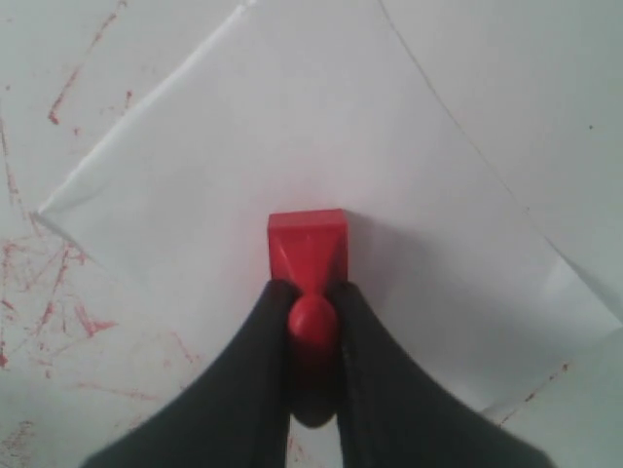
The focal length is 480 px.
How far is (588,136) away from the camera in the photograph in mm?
119

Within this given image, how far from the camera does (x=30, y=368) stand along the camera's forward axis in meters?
0.134

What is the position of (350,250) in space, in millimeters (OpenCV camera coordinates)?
(11, 10, 129)

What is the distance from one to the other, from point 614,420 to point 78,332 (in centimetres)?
15.6

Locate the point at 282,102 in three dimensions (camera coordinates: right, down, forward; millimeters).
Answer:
(-7, -27, 119)

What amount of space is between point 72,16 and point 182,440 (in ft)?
0.318

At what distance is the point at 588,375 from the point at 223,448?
0.396 feet

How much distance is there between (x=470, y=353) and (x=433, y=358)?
0.011 m

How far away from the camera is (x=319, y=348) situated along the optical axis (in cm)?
10.1

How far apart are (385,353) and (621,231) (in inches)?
3.20

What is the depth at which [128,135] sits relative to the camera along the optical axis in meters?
0.119

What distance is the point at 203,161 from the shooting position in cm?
12.2

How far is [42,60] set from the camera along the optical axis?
11.5cm

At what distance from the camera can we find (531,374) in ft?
0.458

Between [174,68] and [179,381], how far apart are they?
8.5 cm

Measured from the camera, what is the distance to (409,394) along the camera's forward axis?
0.074m

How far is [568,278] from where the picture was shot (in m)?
0.133

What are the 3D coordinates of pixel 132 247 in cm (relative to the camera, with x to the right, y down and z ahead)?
(-4.6, 0.9, 12.6)
